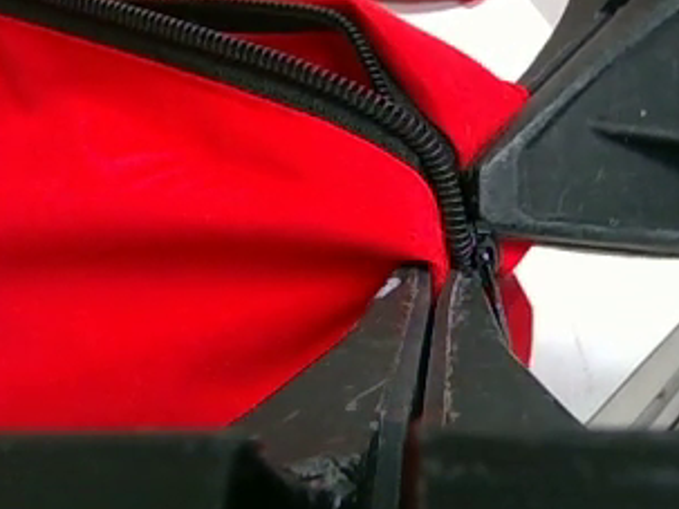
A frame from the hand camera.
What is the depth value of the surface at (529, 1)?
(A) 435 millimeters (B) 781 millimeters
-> (B) 781 millimeters
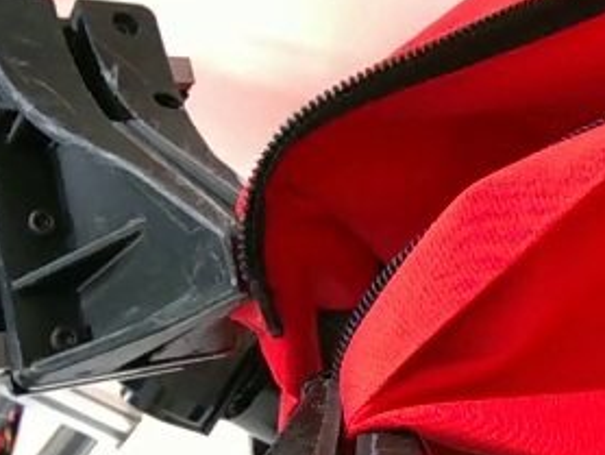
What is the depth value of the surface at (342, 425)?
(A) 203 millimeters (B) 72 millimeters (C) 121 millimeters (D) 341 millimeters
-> (C) 121 millimeters
